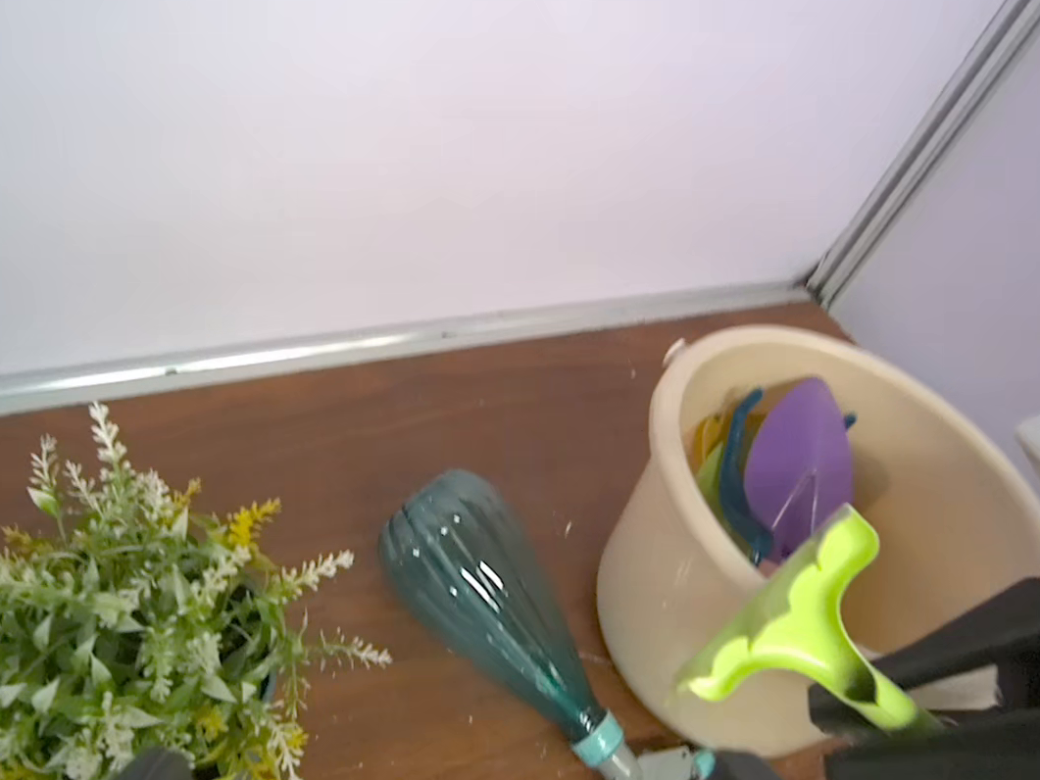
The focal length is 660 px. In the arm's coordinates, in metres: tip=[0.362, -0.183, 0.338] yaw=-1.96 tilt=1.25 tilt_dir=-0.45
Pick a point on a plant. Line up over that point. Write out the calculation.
Plant: at (89, 613)
Going straight down, the gripper lands: below the picture
Offset right in the picture: about -0.097 m
Offset up in the picture: about 0.073 m
Picture right, in the arm's axes = (cos(yaw), sin(yaw)) = (cos(-1.96), sin(-1.96)) = (-0.379, -0.925)
Picture up, in the arm's axes = (-sin(yaw), cos(yaw)) = (0.925, -0.379)
Move = offset right * picture right + offset up * picture up = -0.097 * (-0.379, -0.925) + 0.073 * (0.925, -0.379) = (0.104, 0.062) m
Target = tip + move = (0.362, -0.183) + (0.104, 0.062) = (0.466, -0.121) m
Length of the move = sqrt(0.104^2 + 0.062^2) = 0.121 m
Lined up to begin with (within 0.02 m)? 0.121 >= 0.02, so no
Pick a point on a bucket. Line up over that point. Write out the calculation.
Bucket: at (651, 565)
Going straight down, the gripper lands: below the picture
Offset right in the picture: about 0.154 m
Offset up in the picture: about 0.157 m
Picture right, in the arm's axes = (cos(yaw), sin(yaw)) = (cos(-1.96), sin(-1.96)) = (-0.379, -0.925)
Picture up, in the arm's axes = (-sin(yaw), cos(yaw)) = (0.925, -0.379)
Move = offset right * picture right + offset up * picture up = 0.154 * (-0.379, -0.925) + 0.157 * (0.925, -0.379) = (0.087, -0.202) m
Target = tip + move = (0.362, -0.183) + (0.087, -0.202) = (0.449, -0.385) m
Length of the move = sqrt(0.087^2 + (-0.202)^2) = 0.220 m
Lined up to begin with (within 0.02 m)? 0.220 >= 0.02, so no
